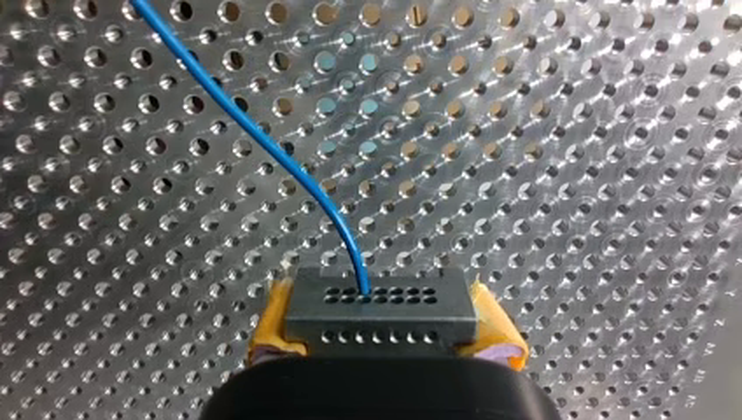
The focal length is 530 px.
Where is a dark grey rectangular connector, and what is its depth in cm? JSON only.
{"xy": [413, 319], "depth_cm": 11.8}
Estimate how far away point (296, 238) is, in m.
0.275
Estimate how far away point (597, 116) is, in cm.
25.1
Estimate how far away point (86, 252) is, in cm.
27.6
